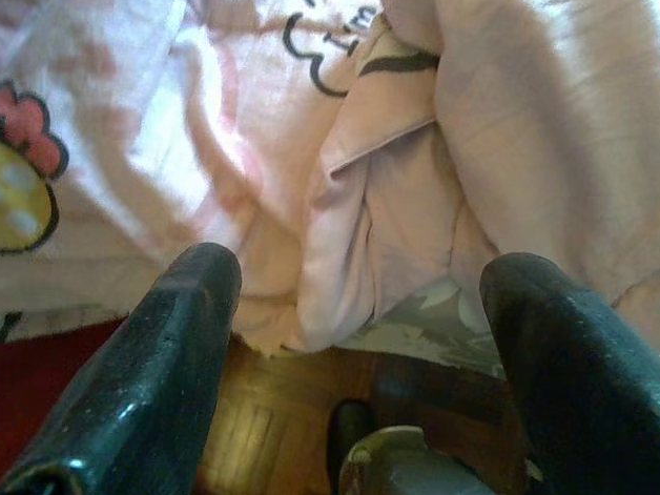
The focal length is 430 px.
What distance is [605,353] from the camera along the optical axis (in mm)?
62

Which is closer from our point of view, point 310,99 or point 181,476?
point 181,476

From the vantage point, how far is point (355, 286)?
23.7 centimetres

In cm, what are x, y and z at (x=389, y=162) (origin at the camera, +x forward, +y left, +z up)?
(21.9, -3.0, 4.4)

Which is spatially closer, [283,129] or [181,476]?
[181,476]

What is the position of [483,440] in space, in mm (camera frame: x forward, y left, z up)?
(609, -224, -282)

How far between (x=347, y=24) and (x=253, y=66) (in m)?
0.061

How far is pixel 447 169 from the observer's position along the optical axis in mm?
212

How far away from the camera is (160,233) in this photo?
0.237m

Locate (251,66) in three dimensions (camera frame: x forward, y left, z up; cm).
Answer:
(24.9, 4.7, 10.7)

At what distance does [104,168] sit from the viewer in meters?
0.219

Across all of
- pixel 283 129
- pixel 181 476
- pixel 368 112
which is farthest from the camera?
pixel 283 129

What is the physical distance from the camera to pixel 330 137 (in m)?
0.208

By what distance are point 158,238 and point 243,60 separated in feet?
0.381

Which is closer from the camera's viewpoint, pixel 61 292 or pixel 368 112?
pixel 368 112

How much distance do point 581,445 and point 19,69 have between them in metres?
0.283

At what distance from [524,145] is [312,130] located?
0.109 metres

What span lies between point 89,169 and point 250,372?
486mm

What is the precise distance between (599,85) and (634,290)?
0.300 ft

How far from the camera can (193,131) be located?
0.234 meters

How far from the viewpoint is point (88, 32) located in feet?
0.711

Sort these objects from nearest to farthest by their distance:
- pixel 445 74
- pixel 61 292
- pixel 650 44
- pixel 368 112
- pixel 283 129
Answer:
pixel 650 44
pixel 445 74
pixel 368 112
pixel 283 129
pixel 61 292

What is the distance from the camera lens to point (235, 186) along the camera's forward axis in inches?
9.33
